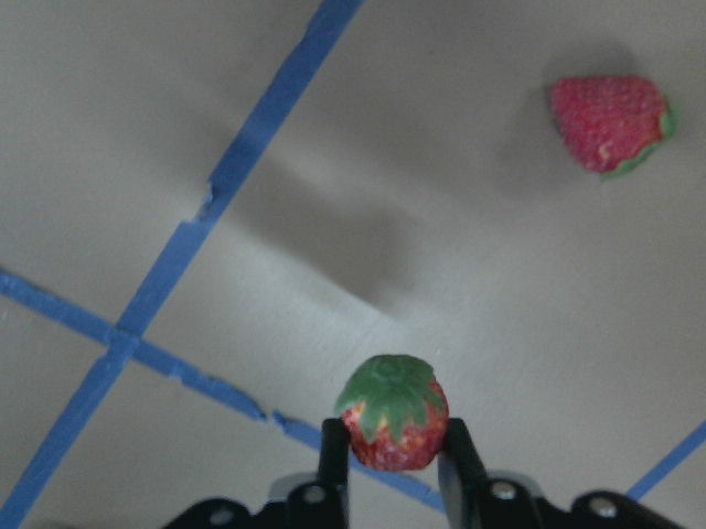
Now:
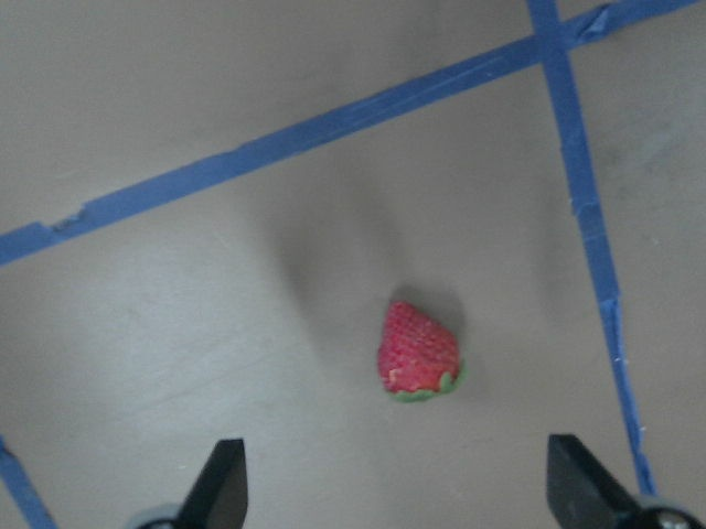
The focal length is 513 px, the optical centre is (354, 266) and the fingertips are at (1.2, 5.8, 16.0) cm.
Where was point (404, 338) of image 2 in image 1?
[594, 109]
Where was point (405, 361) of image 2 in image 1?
[610, 130]
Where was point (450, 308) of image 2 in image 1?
[611, 55]
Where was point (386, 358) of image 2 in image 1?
[586, 141]
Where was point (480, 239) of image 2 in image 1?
out of view
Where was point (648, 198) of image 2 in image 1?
out of view
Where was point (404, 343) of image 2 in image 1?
[597, 113]
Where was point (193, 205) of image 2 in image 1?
[303, 115]
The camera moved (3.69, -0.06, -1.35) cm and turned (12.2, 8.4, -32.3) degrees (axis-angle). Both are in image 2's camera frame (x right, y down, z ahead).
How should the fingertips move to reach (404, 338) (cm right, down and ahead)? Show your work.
Match in image 1: (594, 109)
Lens distortion: small
Corrected for the turn = (594, 109) rotated by (-12.2, -8.4, 32.3) degrees = (522, 343)
Disparity in x = 522 − 404 = 118 px
Pixels from centre = 522 − 354 = 168 px
Depth = (focal length × move right − pixels from centre × move ahead) ÷ disparity = (513 × 3.69 − 168 × (-1.35)) ÷ 118 = (1892.97 − (-226.8)) ÷ 118 = 2119.77 ÷ 118 = 18.0 cm
Right of the camera = (x − centre x) × depth ÷ focal length = (404 − 354) × 18.0 ÷ 513 = 1.8 cm
Down from the camera = (y − centre y) × depth ÷ focal length = (338 − 266) × 18.0 ÷ 513 = 2.5 cm
From the fingertips = (right, down, depth) − fingertips = (1.8, 2.5, 18.0) − (1.2, 5.8, 16.0) = (0.6, -3.3, 2.0) cm
Between the fingers? no
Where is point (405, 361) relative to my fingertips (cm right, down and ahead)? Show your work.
Match in image 1: (610, 130)
Lens distortion: small
Corrected for the turn = (610, 130) rotated by (-12.2, -8.4, 32.3) degrees = (525, 368)
Disparity in x = 525 − 405 = 120 px
Pixels from centre = 525 − 354 = 171 px
Depth = (focal length × move right − pixels from centre × move ahead) ÷ disparity = (513 × 3.69 − 171 × (-1.35)) ÷ 120 = (1892.97 − (-230.85)) ÷ 120 = 2123.82 ÷ 120 = 17.7 cm
Right of the camera = (x − centre x) × depth ÷ focal length = (405 − 354) × 17.7 ÷ 513 = 1.8 cm
Down from the camera = (y − centre y) × depth ÷ focal length = (361 − 266) × 17.7 ÷ 513 = 3.3 cm
From the fingertips = (right, down, depth) − fingertips = (1.8, 3.3, 17.7) − (1.2, 5.8, 16.0) = (0.6, -2.5, 1.7) cm
Between the fingers? no
